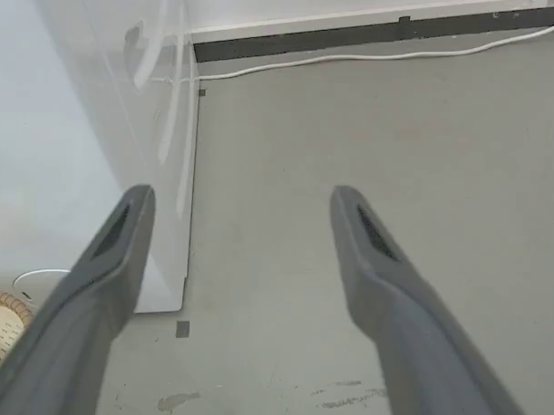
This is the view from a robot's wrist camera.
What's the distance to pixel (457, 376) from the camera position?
2.7 inches

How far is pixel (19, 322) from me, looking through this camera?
15.9 inches

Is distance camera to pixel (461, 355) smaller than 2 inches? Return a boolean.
false

